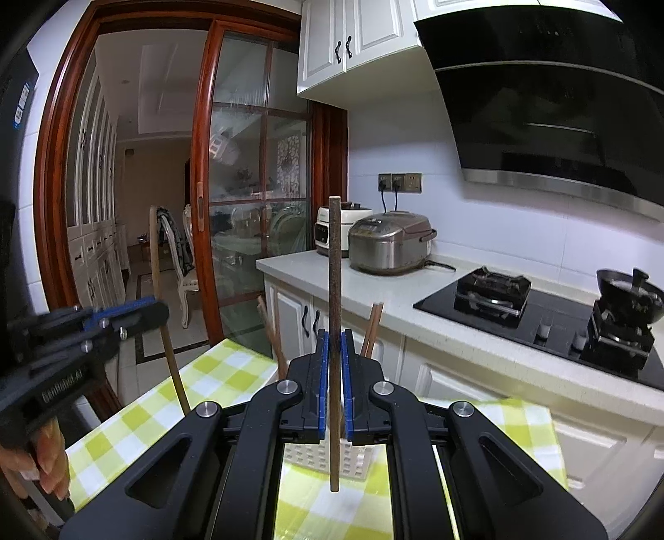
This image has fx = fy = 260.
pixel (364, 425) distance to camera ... 6.6 cm
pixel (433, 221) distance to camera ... 108.7 cm
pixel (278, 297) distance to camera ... 109.6 cm
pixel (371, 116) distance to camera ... 119.6 cm
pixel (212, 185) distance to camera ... 105.8 cm
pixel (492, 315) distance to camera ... 56.5 cm
